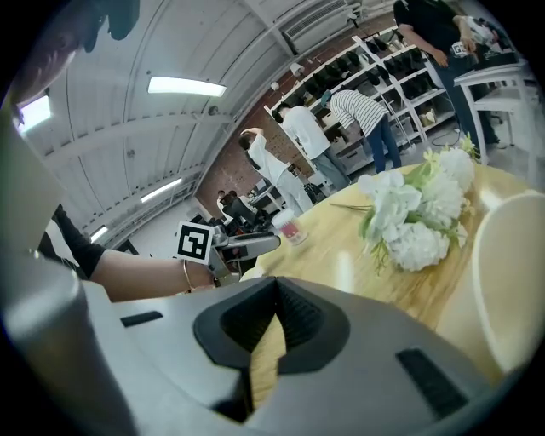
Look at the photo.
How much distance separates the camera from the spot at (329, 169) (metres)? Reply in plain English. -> Along the camera's viewing axis, the spot at (329, 169) is 1.58 m out.
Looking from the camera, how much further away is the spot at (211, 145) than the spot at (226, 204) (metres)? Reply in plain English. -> The depth of the spot at (211, 145) exceeds that of the spot at (226, 204) by 0.86 m.
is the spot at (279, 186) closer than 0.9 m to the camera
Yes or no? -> No
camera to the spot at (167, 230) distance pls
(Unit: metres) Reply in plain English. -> The spot at (167, 230) appears at a camera distance of 3.62 m.
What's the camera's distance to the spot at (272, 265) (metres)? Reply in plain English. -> The camera sees the spot at (272, 265) at a depth of 0.30 m.
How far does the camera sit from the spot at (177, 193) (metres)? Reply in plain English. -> The z-distance from the camera to the spot at (177, 193) is 4.04 m.
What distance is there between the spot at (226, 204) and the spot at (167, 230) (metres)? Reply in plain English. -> The distance of the spot at (226, 204) from the spot at (167, 230) is about 3.05 m.
